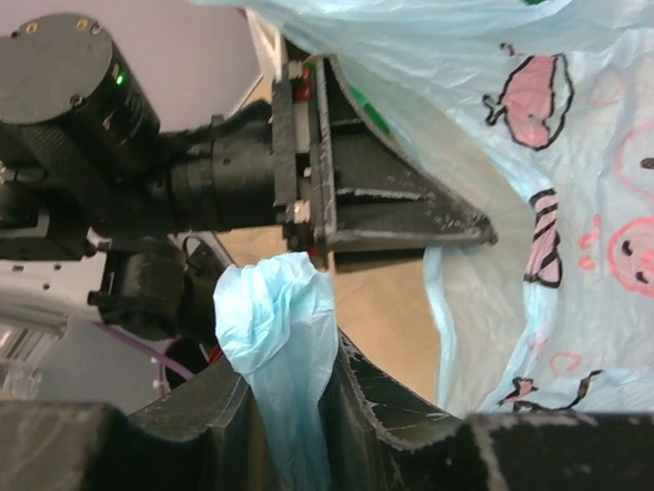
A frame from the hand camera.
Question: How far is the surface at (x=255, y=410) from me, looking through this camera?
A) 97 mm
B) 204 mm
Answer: A

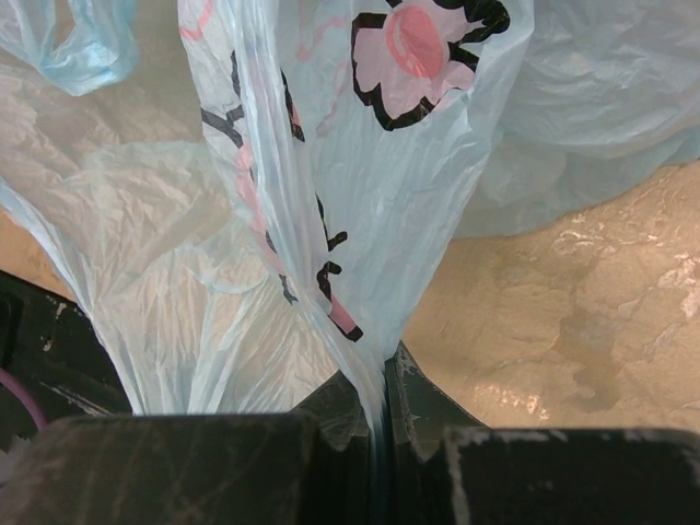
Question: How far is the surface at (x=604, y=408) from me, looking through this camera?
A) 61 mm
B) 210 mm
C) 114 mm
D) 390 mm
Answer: B

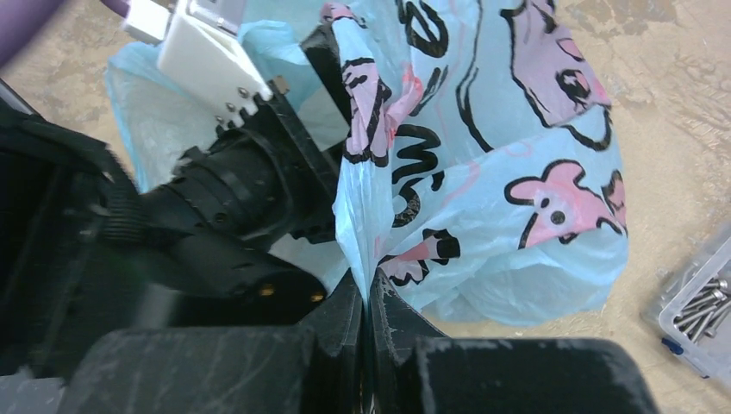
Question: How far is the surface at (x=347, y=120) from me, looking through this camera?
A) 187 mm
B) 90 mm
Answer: A

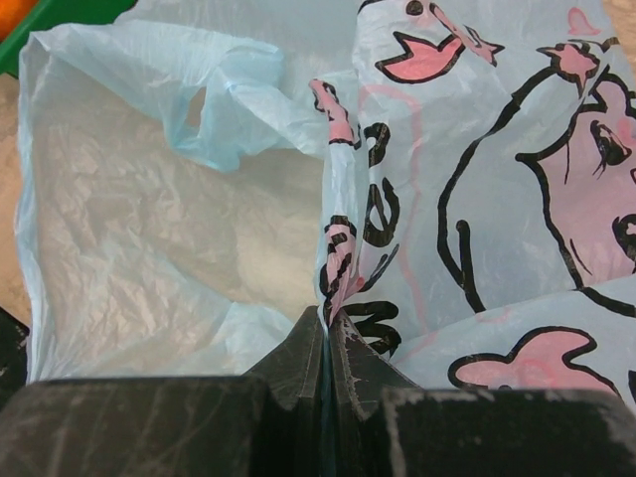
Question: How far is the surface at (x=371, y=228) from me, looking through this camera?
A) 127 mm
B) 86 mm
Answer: A

